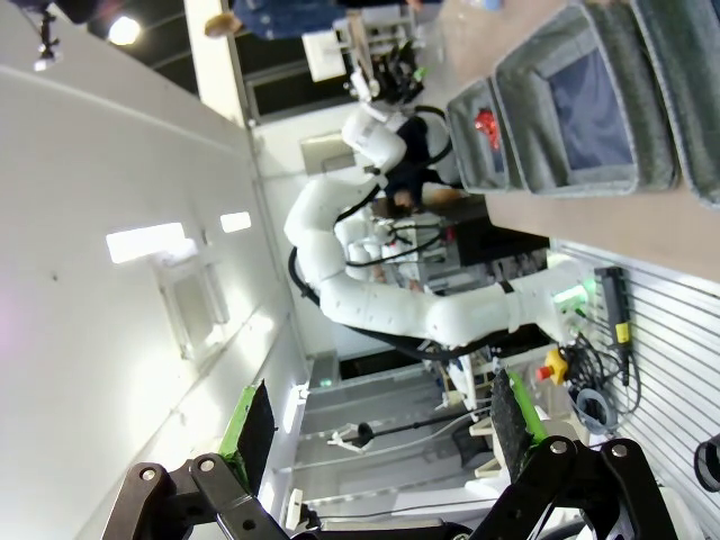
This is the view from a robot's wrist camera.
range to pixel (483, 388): 223 cm
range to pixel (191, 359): 291 cm
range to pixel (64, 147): 182 cm
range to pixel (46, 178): 165 cm
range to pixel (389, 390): 540 cm
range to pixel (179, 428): 240 cm
